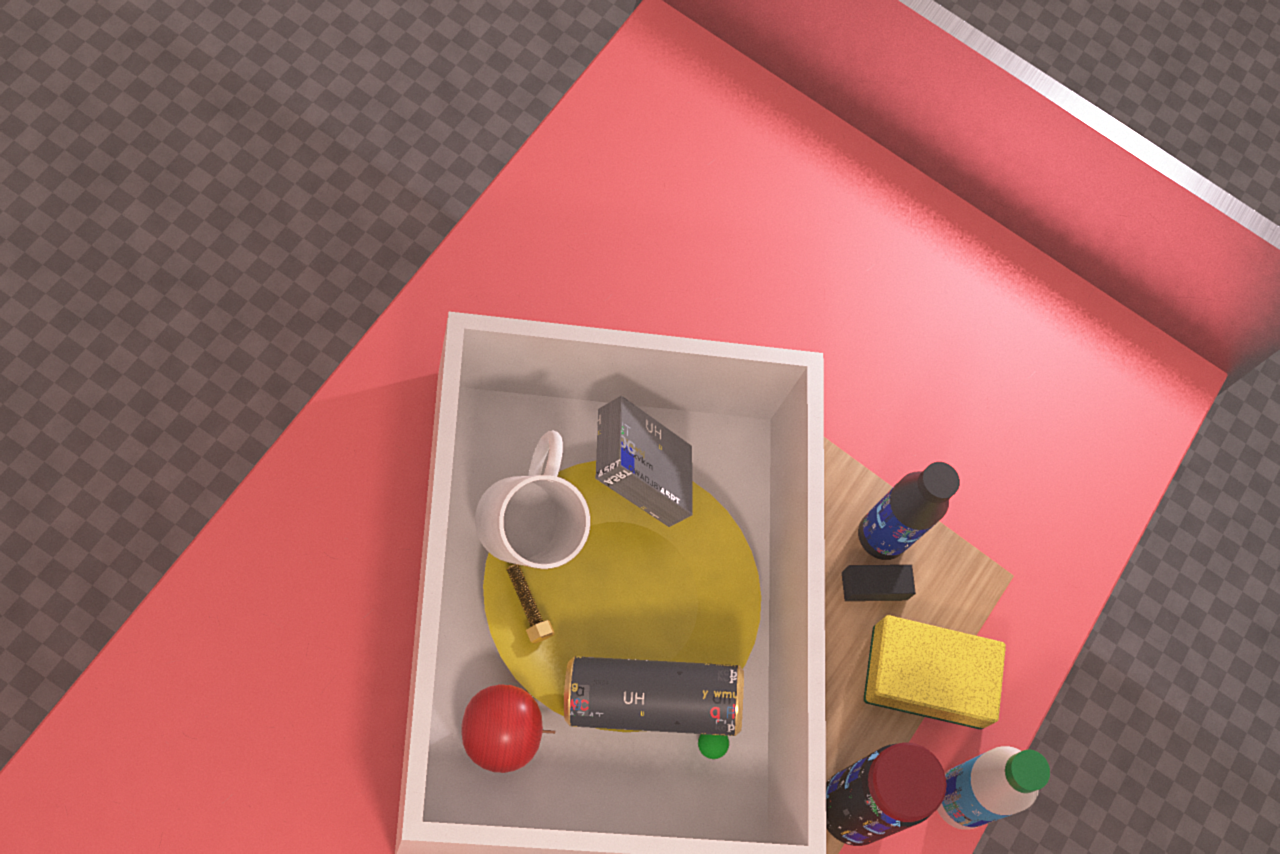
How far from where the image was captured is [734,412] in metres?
1.395

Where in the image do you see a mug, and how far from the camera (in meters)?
(534, 513), 1.301 meters

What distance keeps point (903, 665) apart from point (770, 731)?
4.74 inches

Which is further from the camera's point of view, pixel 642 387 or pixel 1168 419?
pixel 1168 419

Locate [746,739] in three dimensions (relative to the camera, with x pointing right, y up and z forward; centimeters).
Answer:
(8.5, -25.0, 130.1)

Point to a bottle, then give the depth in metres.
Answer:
(993,786), 1.215 metres

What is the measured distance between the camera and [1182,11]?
2.545 meters

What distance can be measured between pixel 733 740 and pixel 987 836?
83.4 cm

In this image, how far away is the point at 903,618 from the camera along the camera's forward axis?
1366mm

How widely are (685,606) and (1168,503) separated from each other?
112.8 cm

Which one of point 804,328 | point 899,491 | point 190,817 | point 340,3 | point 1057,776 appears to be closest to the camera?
point 190,817

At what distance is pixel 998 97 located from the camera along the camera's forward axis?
1397 mm

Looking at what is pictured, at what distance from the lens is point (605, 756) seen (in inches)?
50.23

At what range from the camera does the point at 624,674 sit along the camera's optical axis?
122.2 centimetres

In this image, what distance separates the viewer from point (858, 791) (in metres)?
1.194

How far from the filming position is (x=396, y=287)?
2.133 metres

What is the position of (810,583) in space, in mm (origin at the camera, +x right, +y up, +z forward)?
(129, -118, 1234)

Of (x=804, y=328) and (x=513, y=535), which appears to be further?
(x=804, y=328)

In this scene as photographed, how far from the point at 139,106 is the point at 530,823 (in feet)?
4.280
